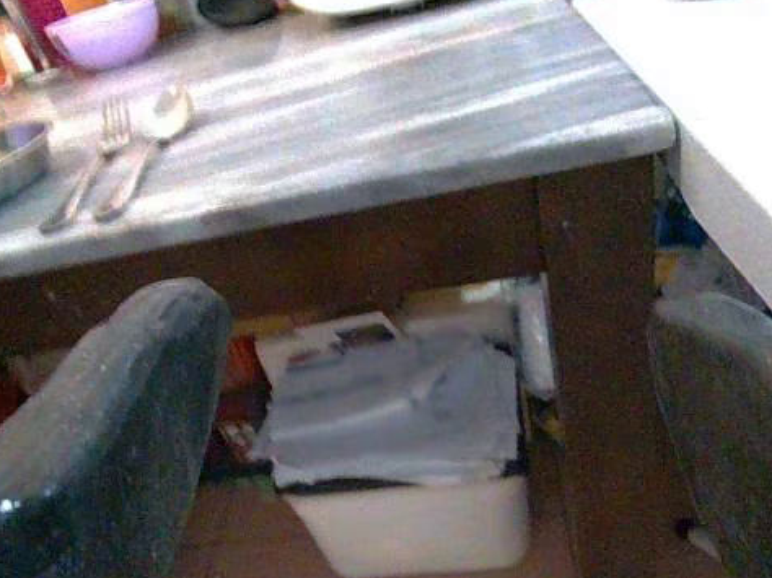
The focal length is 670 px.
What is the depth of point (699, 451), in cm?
9.0
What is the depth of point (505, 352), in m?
0.92
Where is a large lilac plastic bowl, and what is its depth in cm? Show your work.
Location: (109, 35)
Endpoints: (60, 52), (156, 20)
Size in the image = √((156 − 60)² + (52 − 20)²) = 101 px
Actual size ≈ 12.1 cm
Depth = focal length × actual size / size in the image = 670 × 12.1 / 101 = 80.3 cm
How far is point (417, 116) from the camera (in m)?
0.39
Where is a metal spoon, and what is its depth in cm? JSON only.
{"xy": [175, 108], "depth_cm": 49.0}
